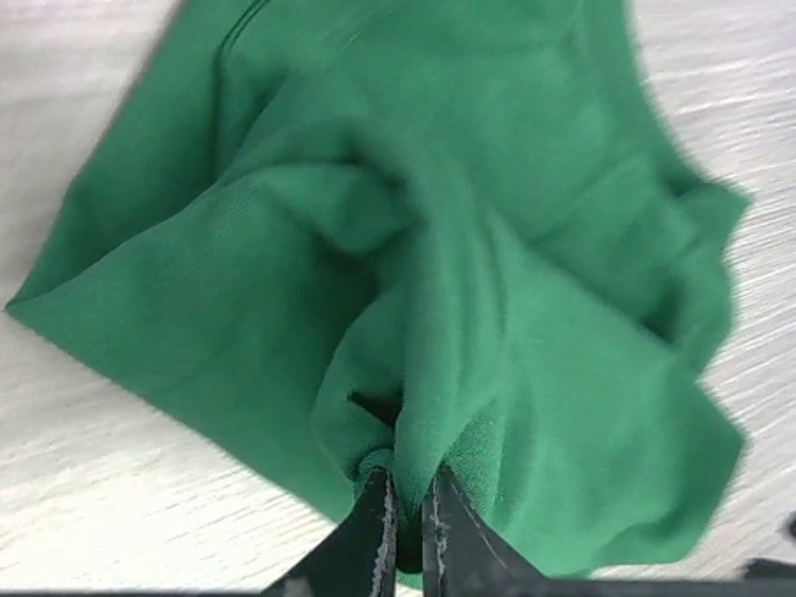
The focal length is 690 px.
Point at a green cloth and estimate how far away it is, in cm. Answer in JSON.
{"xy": [388, 222], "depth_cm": 18.1}
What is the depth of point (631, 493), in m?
0.246
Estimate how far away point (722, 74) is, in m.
0.292
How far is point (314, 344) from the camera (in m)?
0.198
